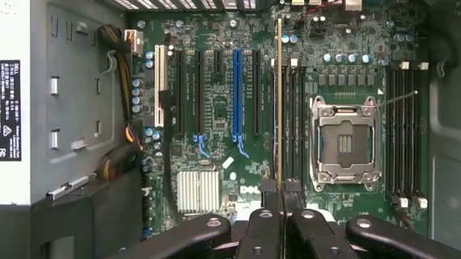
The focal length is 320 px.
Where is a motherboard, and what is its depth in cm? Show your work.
Pixel: (348, 86)
Opposite edges: (133, 114), (427, 112)
Apparent size = √((427 - 133)² + (114 - 112)²) = 294 px
True size ≈ 31.9 cm
Distance = focal length · true size / apparent size = 320 · 31.9 / 294 = 34.7 cm
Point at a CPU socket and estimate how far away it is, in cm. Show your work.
Pixel: (345, 137)
Opposite edges: (345, 105), (345, 183)
Apparent size = 183 - 105 = 78 px
True size ≈ 8.3 cm
Distance = focal length · true size / apparent size = 320 · 8.3 / 78 = 34.1 cm
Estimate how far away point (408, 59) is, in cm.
34.3
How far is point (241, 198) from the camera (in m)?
0.34
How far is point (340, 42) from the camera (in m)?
0.35
